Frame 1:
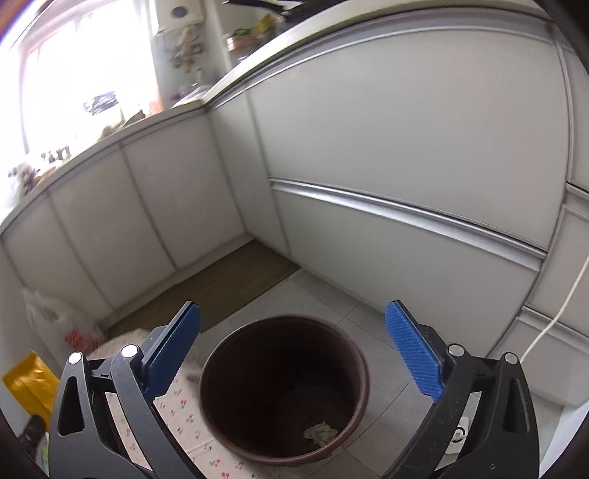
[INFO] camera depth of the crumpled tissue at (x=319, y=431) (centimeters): 38
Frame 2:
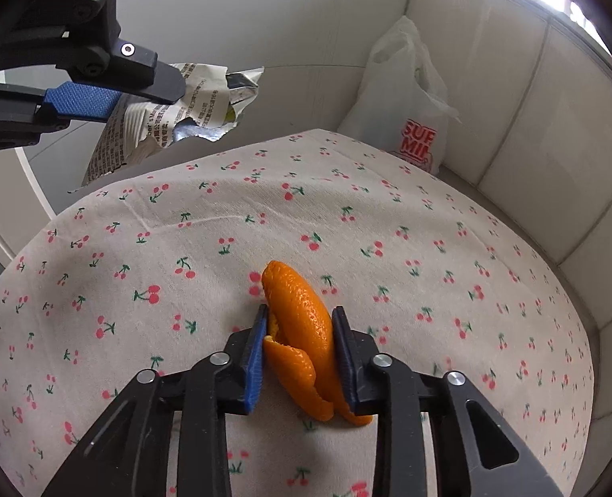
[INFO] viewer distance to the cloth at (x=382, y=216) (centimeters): 18
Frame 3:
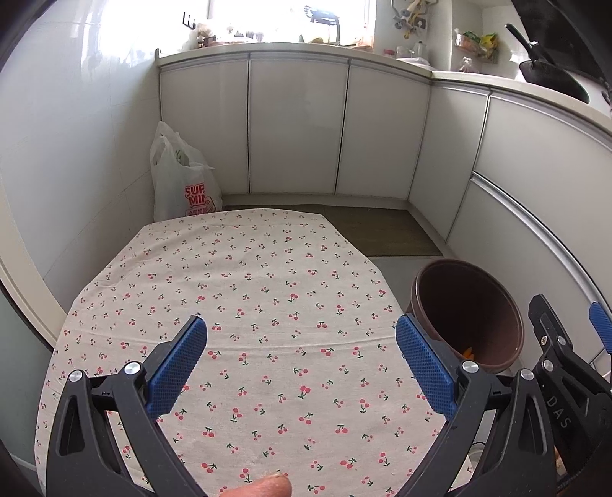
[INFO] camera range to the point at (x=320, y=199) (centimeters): 111
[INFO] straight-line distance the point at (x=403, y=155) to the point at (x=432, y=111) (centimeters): 27
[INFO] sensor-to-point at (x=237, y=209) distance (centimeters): 108
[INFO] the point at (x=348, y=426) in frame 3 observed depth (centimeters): 21
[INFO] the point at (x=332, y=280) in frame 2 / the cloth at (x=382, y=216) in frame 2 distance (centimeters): 7
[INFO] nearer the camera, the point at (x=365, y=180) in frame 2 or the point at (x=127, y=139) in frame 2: point at (x=127, y=139) in frame 2
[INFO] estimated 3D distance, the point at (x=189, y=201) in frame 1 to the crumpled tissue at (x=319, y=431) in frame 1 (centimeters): 96
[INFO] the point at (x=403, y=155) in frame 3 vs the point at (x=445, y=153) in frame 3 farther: point at (x=403, y=155) in frame 3
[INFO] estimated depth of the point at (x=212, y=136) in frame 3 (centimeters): 85
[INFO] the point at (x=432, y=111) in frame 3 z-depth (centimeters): 79
